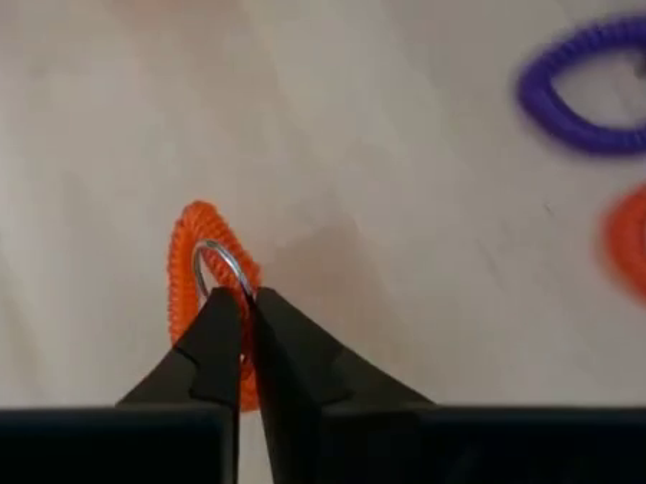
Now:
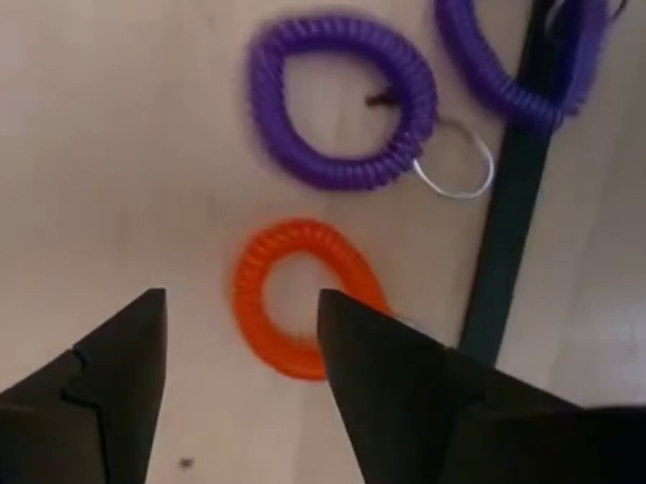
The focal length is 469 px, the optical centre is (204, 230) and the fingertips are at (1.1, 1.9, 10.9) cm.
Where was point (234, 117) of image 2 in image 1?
[529, 140]
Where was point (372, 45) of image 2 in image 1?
[624, 36]
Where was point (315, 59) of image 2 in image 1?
[576, 70]
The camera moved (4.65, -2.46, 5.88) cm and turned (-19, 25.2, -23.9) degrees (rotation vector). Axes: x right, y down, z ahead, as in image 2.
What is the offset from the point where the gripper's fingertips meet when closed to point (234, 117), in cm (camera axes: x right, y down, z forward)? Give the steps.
Same point in image 1: (529, 140)
Lens distortion: small
Without the rotation = (529, 140) rotated by (19, -25.2, 23.9) degrees = (335, 89)
Parallax in x = 335 - 234 = 101 px
Pixels from centre = 335 - 204 = 131 px
Depth = (focal length · move right - pixels from centre · move ahead) / parallax = (469 · 4.65 - 131 · 5.88) / 101 = (2180.85 - 770.28) / 101 = 1410.57 / 101 = 14.0 cm
Right of the camera = (x - centre x) · depth / focal length = (234 - 204) · 14.0 / 469 = 0.9 cm
Down from the camera = (y - centre y) · depth / focal length = (117 - 230) · 14.0 / 469 = -3.4 cm
From the fingertips = (right, down, depth) - fingertips = (0.9, -3.4, 14.0) - (1.1, 1.9, 10.9) = (-0.2, -5.3, 3.1) cm
If I closed now, would that point be between the fingertips? no
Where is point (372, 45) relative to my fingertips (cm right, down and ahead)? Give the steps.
Same point in image 1: (624, 36)
Lens distortion: small
Without the rotation = (624, 36) rotated by (19, -25.2, 23.9) degrees = (436, 45)
Parallax in x = 436 - 372 = 64 px
Pixels from centre = 436 - 204 = 232 px
Depth = (focal length · move right - pixels from centre · move ahead) / parallax = (469 · 4.65 - 232 · 5.88) / 64 = (2180.85 - 1364.16) / 64 = 816.69 / 64 = 12.8 cm
Right of the camera = (x - centre x) · depth / focal length = (372 - 204) · 12.8 / 469 = 4.6 cm
Down from the camera = (y - centre y) · depth / focal length = (45 - 230) · 12.8 / 469 = -5.0 cm
From the fingertips = (right, down, depth) - fingertips = (4.6, -5.0, 12.8) - (1.1, 1.9, 10.9) = (3.5, -6.9, 1.9) cm
If I closed now, would that point be between the fingertips? no
